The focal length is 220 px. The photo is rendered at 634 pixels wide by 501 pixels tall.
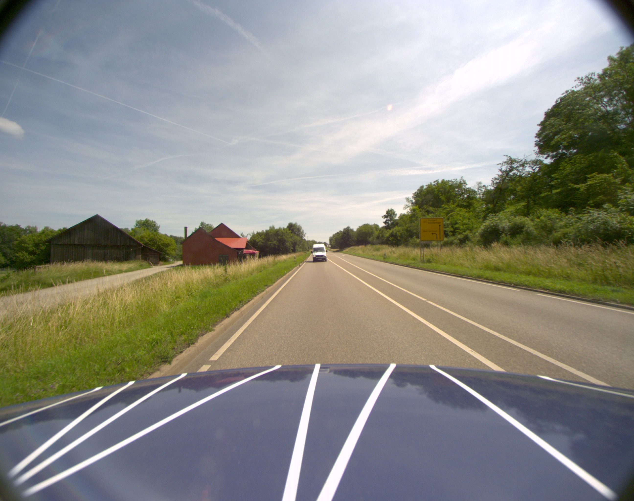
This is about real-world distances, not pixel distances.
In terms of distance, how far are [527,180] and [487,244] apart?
2262cm

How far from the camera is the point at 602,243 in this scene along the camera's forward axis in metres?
15.5

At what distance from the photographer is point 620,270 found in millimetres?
7200

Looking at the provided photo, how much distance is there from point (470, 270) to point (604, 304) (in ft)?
23.5

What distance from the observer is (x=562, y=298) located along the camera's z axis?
6.50 m

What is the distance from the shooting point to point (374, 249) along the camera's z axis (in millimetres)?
48443

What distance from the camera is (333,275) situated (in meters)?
14.4

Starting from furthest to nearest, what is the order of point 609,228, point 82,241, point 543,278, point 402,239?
point 402,239
point 82,241
point 609,228
point 543,278

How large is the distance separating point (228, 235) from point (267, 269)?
1515 inches

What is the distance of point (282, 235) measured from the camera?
5590 centimetres

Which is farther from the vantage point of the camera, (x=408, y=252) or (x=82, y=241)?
(x=82, y=241)

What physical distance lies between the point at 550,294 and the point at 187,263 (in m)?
43.3

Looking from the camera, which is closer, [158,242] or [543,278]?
[543,278]

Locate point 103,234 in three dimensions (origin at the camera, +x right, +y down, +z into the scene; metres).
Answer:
(-36.20, -3.15, 37.59)

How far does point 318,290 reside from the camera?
923 centimetres

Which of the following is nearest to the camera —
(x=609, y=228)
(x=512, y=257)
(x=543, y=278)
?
(x=543, y=278)

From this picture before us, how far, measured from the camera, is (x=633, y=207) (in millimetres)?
15878

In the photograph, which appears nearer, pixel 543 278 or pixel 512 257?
pixel 543 278

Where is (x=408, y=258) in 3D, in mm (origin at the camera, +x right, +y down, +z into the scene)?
(9714, 647, 24004)

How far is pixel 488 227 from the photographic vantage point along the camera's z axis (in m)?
24.7

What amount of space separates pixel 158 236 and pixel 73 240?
60.2ft

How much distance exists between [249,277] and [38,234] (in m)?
53.6

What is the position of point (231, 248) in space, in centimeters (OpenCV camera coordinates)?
(-1571, -73, 4006)
